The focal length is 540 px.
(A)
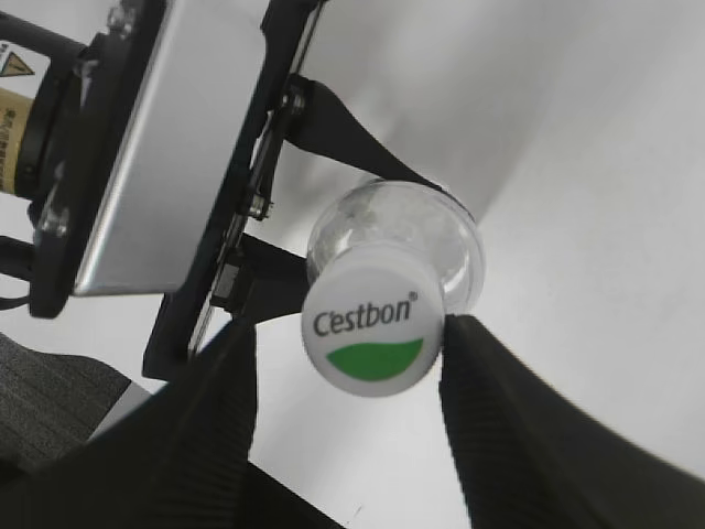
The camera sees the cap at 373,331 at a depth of 114 millimeters.
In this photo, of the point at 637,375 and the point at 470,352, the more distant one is the point at 637,375.
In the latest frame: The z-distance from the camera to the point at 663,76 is 252 millimeters.
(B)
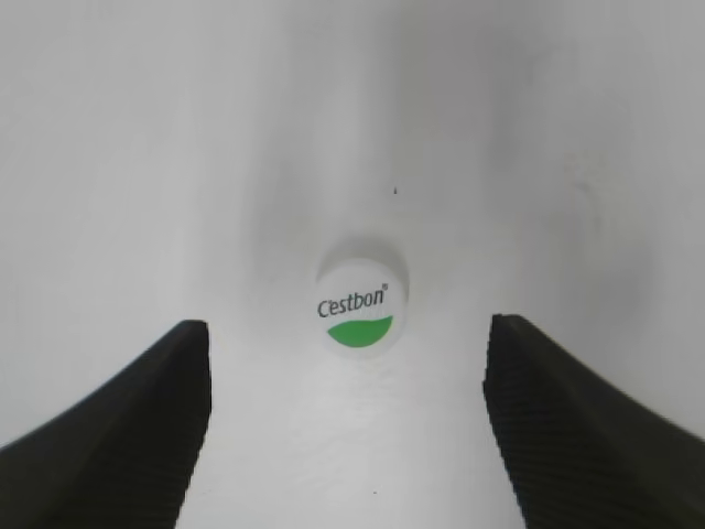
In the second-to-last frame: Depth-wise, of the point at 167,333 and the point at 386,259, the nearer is the point at 386,259.
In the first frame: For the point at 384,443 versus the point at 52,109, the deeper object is the point at 384,443.
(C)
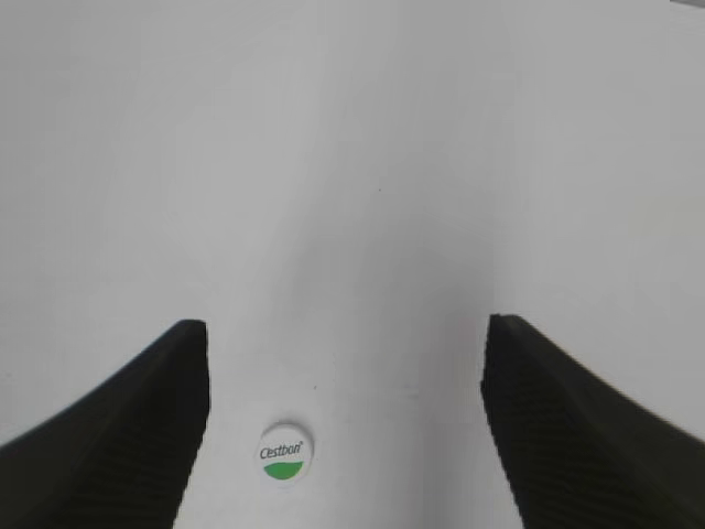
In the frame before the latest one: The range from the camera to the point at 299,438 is 180 millimeters.
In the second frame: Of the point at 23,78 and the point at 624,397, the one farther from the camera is the point at 23,78.
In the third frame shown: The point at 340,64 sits 355 millimeters from the camera.
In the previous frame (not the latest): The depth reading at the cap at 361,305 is 169 millimeters.
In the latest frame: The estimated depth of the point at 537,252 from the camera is 334 millimeters.
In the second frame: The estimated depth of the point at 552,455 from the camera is 88 millimeters.
